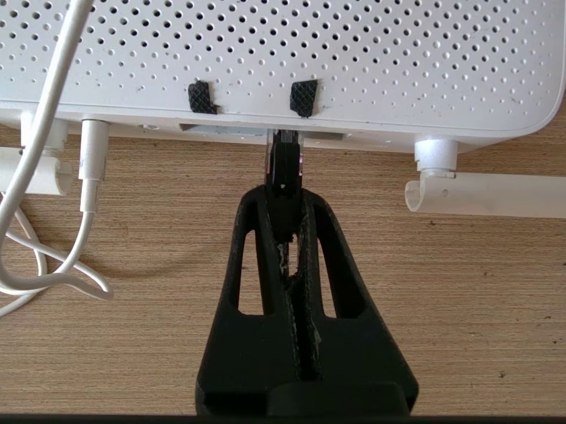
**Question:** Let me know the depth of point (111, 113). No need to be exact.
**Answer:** 11 centimeters

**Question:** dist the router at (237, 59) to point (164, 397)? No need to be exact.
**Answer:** 15 centimeters

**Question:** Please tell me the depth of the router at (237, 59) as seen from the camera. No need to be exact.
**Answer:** 12 centimeters

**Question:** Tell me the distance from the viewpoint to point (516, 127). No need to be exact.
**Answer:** 13 centimeters

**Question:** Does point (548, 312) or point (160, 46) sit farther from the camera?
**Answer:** point (548, 312)

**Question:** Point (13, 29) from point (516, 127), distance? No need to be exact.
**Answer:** 16 centimeters

